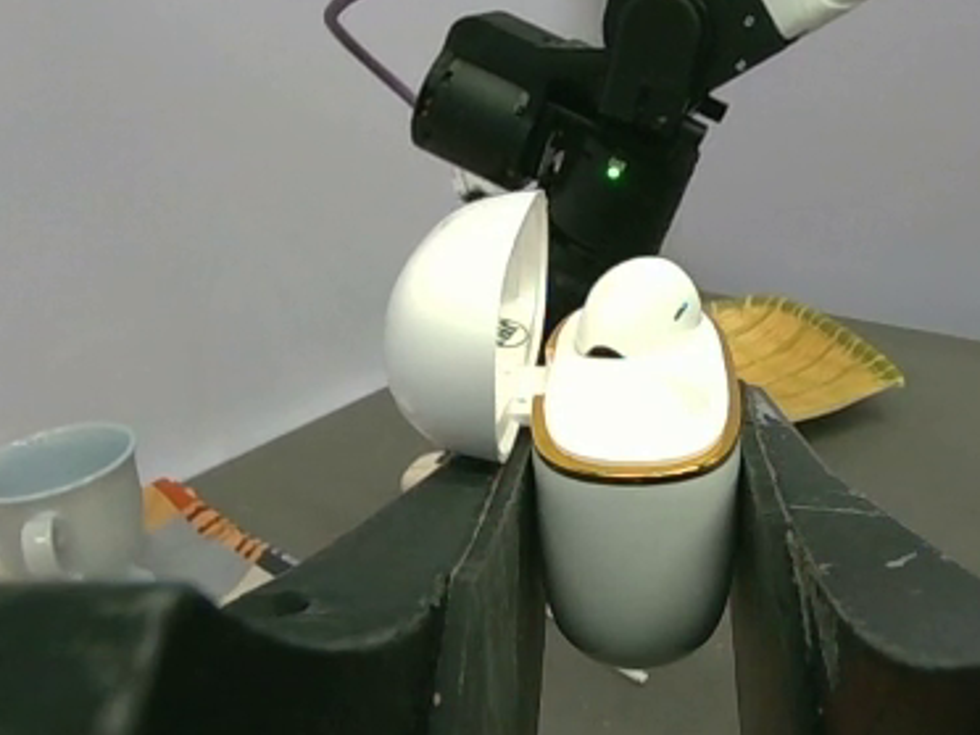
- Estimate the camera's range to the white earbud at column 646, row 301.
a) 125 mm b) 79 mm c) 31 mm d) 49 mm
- a) 125 mm
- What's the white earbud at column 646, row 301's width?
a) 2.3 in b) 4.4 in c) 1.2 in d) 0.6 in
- d) 0.6 in
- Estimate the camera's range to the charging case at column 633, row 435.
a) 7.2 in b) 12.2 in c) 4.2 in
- c) 4.2 in
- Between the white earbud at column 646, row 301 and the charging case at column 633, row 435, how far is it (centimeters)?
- 2.3 cm.
